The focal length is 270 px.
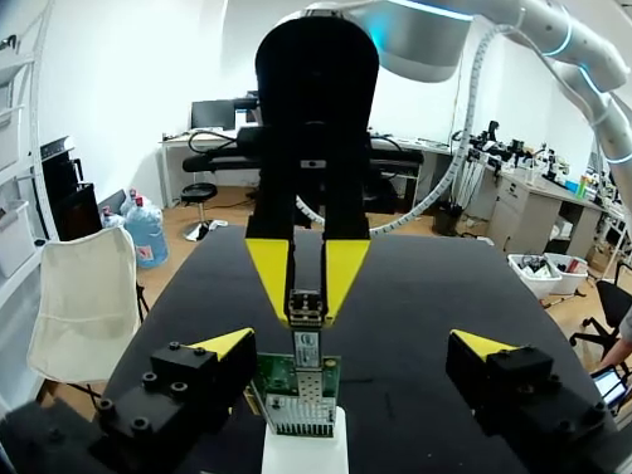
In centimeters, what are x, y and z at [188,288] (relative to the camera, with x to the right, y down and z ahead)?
(-21.9, 8.6, 40.7)

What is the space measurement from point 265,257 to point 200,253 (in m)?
0.435

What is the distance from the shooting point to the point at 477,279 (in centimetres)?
43.9

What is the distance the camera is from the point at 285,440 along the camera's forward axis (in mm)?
201

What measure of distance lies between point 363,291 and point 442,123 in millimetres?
2754

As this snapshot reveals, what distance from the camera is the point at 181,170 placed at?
8.782 ft

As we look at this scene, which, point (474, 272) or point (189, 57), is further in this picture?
point (189, 57)

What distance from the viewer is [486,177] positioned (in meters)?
2.041

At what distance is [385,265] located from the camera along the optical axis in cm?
48.4

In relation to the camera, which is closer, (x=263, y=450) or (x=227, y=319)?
(x=263, y=450)

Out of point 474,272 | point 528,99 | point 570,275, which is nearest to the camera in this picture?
point 474,272

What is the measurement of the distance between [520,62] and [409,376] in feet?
11.148

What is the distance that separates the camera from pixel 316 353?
0.125 meters

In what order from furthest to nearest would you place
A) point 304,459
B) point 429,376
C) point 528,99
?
point 528,99 → point 429,376 → point 304,459

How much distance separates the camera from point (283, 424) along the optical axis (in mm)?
179

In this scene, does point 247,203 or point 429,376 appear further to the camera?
point 247,203

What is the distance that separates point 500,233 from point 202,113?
3.274 metres

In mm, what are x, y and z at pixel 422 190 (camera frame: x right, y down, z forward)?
(1147, -512, 2686)

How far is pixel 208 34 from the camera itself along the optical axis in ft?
7.394

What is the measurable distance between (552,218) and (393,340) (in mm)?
1946

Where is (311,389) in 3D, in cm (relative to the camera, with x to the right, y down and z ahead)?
(-0.5, 9.5, 14.6)

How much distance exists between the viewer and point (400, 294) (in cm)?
41.1

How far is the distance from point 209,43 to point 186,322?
3.287 meters
